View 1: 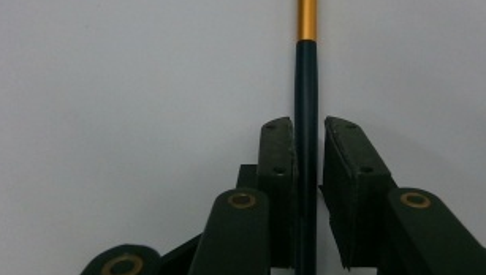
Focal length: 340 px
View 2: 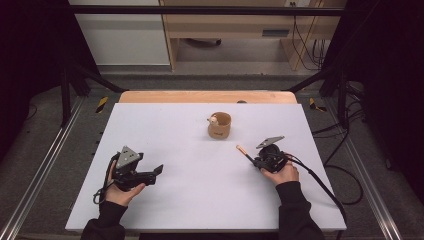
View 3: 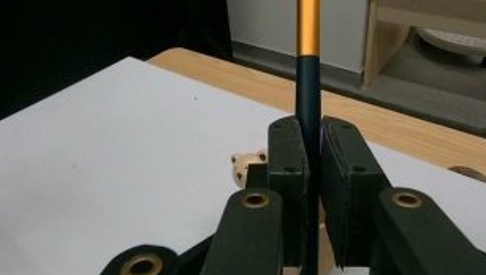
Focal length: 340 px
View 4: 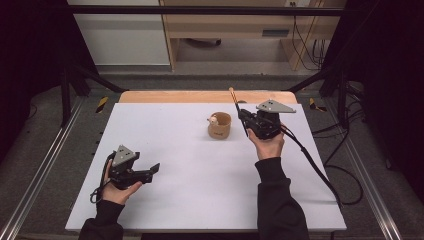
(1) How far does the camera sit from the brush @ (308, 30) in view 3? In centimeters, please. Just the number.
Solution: 9.3
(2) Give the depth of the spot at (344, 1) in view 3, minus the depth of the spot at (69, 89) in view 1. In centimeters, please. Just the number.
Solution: 120.4
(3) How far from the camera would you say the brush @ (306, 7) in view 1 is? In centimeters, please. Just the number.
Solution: 12.2
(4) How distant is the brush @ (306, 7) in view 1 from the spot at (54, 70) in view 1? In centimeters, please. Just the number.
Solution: 9.5
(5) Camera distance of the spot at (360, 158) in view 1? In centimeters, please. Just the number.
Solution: 7.4
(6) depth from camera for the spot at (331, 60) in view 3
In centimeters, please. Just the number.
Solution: 153.7
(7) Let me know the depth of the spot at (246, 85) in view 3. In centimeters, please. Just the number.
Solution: 53.3
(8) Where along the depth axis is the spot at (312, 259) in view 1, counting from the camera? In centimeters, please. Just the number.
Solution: 9.1
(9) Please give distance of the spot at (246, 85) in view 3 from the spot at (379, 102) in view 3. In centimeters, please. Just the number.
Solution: 108.3
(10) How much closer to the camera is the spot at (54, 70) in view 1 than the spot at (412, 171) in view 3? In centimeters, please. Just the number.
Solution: 20.1
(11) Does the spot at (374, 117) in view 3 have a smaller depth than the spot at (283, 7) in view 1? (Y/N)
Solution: N
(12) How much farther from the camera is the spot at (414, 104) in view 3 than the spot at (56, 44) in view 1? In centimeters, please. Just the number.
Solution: 125.9
